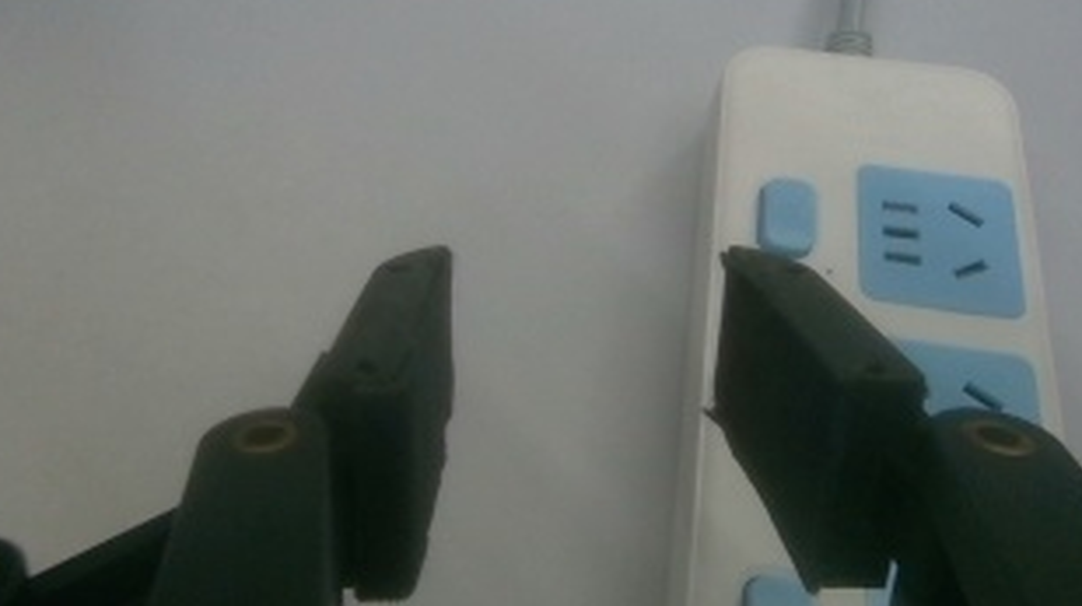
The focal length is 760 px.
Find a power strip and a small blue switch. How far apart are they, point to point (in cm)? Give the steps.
Power strip: at (863, 166), depth ≈ 17.3 cm
Small blue switch: at (786, 194), depth ≈ 17.0 cm
Difference across the image ≈ 2.0 cm
Depth difference = 17.3 - 17.0 = 0.3 cm
Total distance = √(difference across the image² + depth difference²) = √(2.0² + 0.3²) = 2.0 cm
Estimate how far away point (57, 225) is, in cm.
20.5
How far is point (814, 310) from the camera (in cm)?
8.4
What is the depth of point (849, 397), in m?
0.07
